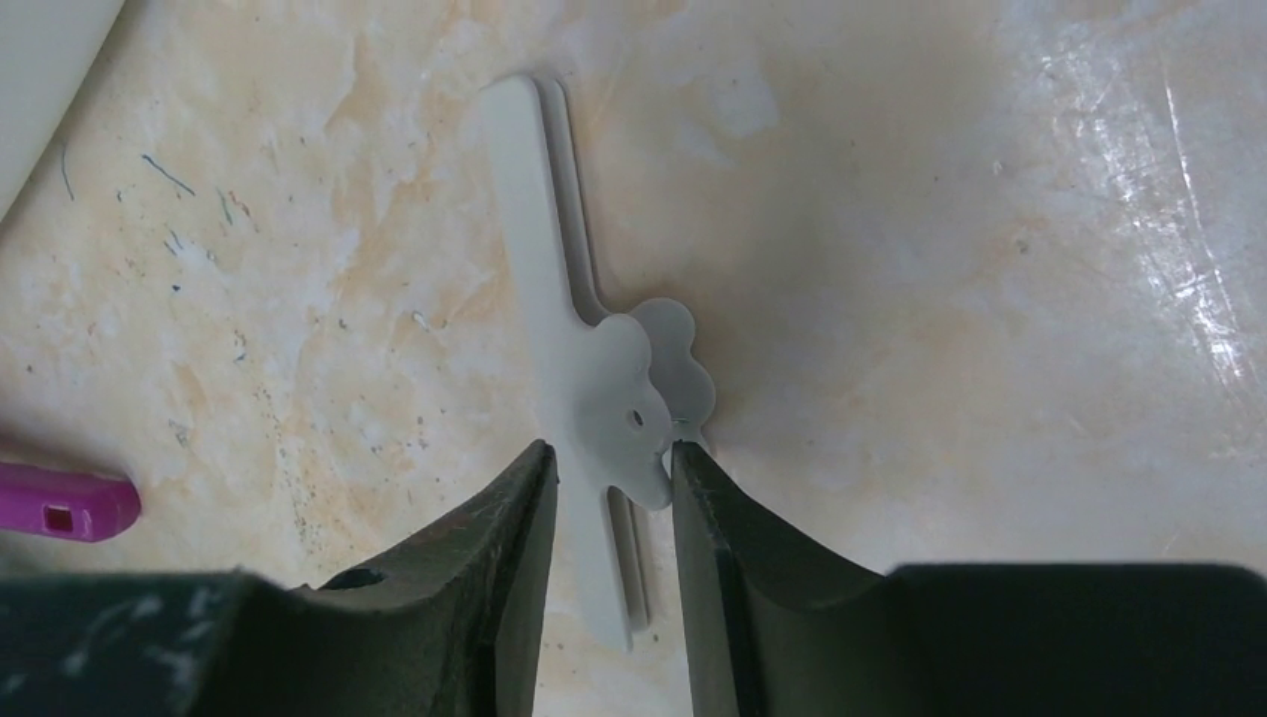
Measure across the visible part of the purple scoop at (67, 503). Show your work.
Real span ~ 2.6 cm
Edges: (63, 537), (72, 474)
Span in pixels = sqrt((72 - 63)**2 + (537 - 474)**2) = 64 px
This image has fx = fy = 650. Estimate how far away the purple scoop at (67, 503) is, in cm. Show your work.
Distance from the camera = focal length * real span / span in pixels = 650 * 2.6 / 64 = 26.4 cm
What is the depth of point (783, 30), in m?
0.123
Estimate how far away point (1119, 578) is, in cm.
3.4
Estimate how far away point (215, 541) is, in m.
0.261
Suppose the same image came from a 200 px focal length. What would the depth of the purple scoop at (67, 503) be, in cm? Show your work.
Distance from the camera = focal length * real span / span in pixels = 200 * 2.6 / 64 = 8.1 cm
